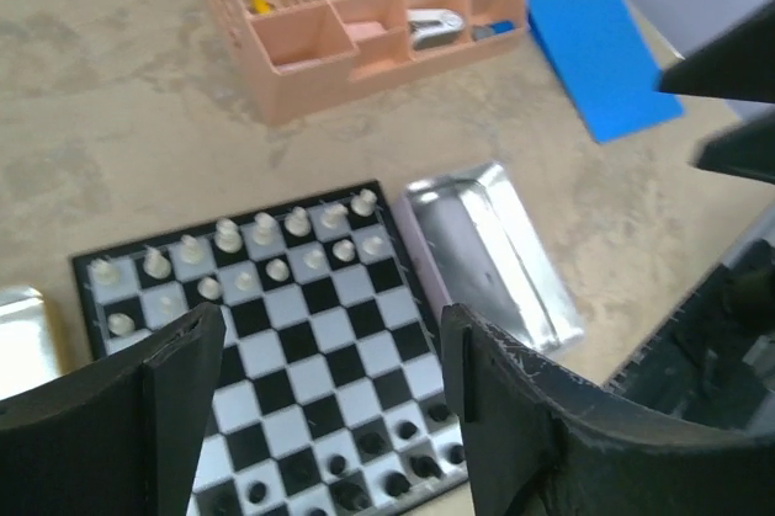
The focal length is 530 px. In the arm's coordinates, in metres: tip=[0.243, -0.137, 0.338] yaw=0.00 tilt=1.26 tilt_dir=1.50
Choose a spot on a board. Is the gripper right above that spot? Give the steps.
Board: at (330, 441)
Going straight down, the gripper lands at: (272, 409)
Error right in the image ≈ 0.048 m
Error up in the image ≈ -0.024 m
Image right, in the arm's axes = (cos(yaw), sin(yaw)) = (cos(0.00), sin(0.00)) = (1.000, 0.000)
Image up, in the arm's axes = (-sin(yaw), cos(yaw)) = (0.000, 1.000)
Move = error right * image right + error up * image up = 0.048 * (1.000, 0.000) + (-0.024) * (0.000, 1.000) = (0.048, -0.024) m
New position = tip + move = (0.243, -0.137) + (0.048, -0.024) = (0.291, -0.161) m
Distance to move = sqrt(0.048^2 + (-0.024)^2) = 0.054 m
Lined up (within 0.02 m)? 0.054 >= 0.02, so no
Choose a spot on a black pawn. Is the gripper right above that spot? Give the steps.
Black pawn: at (396, 484)
Going straight down, the gripper lands at: (272, 409)
Error right in the image ≈ 0.102 m
Error up in the image ≈ -0.055 m
Image right, in the arm's axes = (cos(yaw), sin(yaw)) = (cos(0.00), sin(0.00)) = (1.000, 0.000)
Image up, in the arm's axes = (-sin(yaw), cos(yaw)) = (0.000, 1.000)
Move = error right * image right + error up * image up = 0.102 * (1.000, 0.000) + (-0.055) * (0.000, 1.000) = (0.102, -0.055) m
New position = tip + move = (0.243, -0.137) + (0.102, -0.055) = (0.345, -0.192) m
Distance to move = sqrt(0.102^2 + (-0.055)^2) = 0.116 m
Lined up (within 0.02 m)? 0.116 >= 0.02, so no
